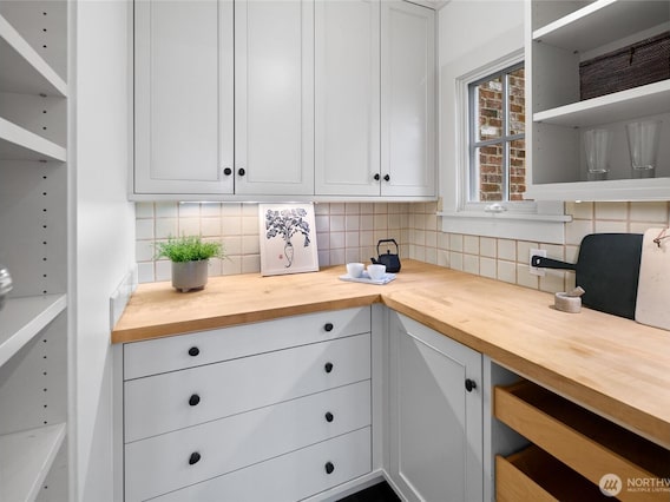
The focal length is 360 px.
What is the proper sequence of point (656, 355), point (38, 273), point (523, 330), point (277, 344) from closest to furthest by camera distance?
1. point (38, 273)
2. point (656, 355)
3. point (523, 330)
4. point (277, 344)

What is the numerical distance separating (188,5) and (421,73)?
4.19 ft

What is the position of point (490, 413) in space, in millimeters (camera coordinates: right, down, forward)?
(453, 474, 1050)

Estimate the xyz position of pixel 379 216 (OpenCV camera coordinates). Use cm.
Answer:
(30, -24, 242)

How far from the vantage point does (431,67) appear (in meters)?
2.13

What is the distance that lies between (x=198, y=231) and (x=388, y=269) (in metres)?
1.07

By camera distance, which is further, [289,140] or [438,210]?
[438,210]

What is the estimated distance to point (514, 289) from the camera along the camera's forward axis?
167 centimetres

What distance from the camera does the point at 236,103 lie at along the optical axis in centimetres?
165

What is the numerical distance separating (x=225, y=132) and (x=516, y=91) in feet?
4.77

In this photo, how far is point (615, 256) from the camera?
131 cm

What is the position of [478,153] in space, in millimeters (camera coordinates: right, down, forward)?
(804, -547, 2015)

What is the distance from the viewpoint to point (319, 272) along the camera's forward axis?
6.81 ft

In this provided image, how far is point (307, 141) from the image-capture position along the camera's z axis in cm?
181

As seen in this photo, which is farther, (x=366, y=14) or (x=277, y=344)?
(x=366, y=14)

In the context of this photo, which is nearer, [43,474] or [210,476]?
[43,474]

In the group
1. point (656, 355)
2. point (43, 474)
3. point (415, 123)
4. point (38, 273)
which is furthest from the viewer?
point (415, 123)

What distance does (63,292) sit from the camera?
67 cm

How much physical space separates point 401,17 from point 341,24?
1.31 feet

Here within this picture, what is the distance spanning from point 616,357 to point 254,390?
1155 millimetres

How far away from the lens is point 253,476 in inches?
54.2

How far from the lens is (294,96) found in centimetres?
177

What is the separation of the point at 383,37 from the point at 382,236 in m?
1.18
